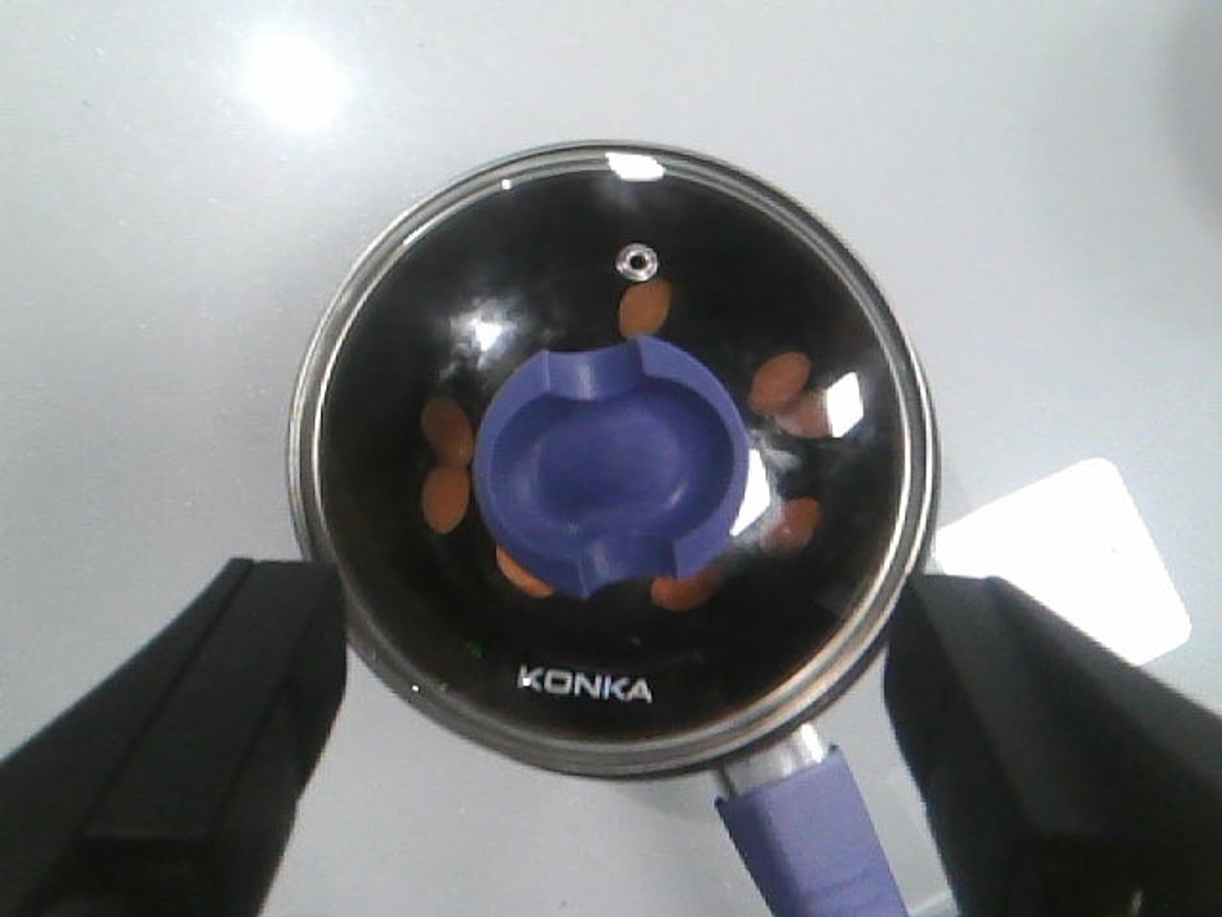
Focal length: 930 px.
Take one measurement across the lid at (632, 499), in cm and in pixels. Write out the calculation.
True size ≈ 17.0 cm
Edge pixels: (471, 177), (753, 741)
Apparent size = √((753 − 471)² + (741 − 177)²) = 631 px
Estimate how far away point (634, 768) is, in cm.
25.4
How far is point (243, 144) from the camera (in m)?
0.352
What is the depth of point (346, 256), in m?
0.350
